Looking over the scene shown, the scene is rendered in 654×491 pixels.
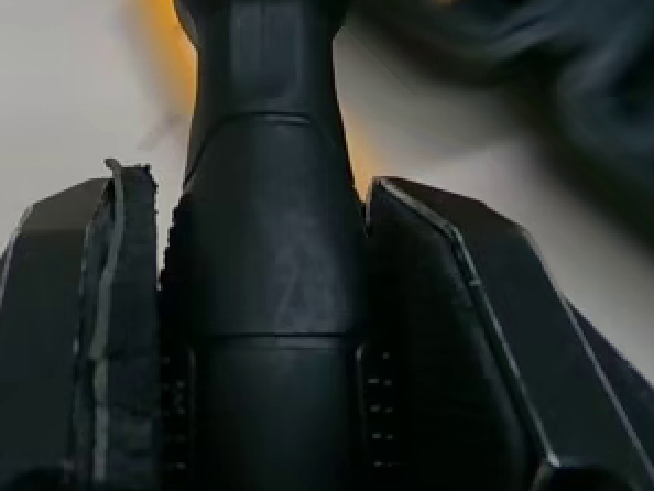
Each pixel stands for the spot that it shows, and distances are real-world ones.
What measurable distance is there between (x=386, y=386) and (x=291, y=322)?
11 mm

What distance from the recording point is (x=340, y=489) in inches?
2.86

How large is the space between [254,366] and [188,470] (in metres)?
0.011

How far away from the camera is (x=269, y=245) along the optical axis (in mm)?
80

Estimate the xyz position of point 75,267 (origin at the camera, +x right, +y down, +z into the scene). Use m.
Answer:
(-0.020, 0.002, 0.066)

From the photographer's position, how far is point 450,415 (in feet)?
0.224

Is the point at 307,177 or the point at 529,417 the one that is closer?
the point at 529,417

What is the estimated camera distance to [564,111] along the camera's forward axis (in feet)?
0.612

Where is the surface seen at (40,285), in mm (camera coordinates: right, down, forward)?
(-22, 3, 65)

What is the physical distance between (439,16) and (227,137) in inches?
4.40

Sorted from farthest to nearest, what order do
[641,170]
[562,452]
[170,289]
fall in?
[641,170], [170,289], [562,452]

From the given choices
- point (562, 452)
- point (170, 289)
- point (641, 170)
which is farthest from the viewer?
point (641, 170)

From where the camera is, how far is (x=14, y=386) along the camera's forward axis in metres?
0.058

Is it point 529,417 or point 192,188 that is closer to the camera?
point 529,417

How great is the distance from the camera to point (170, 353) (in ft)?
0.257

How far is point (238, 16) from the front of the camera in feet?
0.320

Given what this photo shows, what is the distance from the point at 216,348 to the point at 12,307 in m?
0.019

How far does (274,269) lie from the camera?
0.258ft

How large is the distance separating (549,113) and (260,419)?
134 mm

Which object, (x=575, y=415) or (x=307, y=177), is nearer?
(x=575, y=415)

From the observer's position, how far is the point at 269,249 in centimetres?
8.0

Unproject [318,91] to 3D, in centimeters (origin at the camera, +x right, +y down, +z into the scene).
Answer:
(-0.1, -1.7, 9.5)

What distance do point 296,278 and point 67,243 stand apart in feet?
0.069
